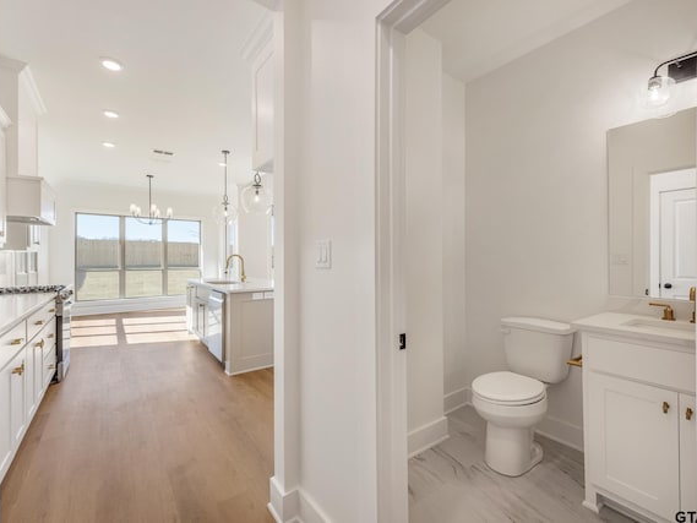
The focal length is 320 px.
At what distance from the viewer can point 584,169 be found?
6.90ft

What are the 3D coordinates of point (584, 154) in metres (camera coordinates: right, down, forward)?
(1.52, -0.69, 2.09)

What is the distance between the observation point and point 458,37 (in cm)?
222

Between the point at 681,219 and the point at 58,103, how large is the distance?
5205mm

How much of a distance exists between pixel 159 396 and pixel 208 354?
1.27 meters

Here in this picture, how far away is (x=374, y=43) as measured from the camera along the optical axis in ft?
3.72

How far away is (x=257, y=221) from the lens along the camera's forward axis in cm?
711

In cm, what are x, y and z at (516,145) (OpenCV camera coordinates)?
(127, -88, 244)

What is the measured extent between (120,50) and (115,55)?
0.33 feet

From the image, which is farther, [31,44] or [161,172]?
[161,172]

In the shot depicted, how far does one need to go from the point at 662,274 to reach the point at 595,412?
2.83 ft

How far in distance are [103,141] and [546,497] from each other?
5919 mm

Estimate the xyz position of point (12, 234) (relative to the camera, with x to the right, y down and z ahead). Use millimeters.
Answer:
(-3304, -264, 3112)

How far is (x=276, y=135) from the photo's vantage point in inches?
62.7

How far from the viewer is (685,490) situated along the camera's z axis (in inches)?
52.7

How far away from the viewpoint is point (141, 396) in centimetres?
293

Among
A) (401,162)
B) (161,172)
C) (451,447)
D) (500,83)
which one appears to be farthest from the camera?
(161,172)

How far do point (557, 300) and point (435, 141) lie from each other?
1.39 meters

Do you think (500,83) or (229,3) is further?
(500,83)

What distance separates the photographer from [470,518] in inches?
62.0

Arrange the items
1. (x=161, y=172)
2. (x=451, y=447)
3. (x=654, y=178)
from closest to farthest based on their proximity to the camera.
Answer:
(x=654, y=178) < (x=451, y=447) < (x=161, y=172)

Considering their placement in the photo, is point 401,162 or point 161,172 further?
point 161,172

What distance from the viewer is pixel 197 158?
5200mm
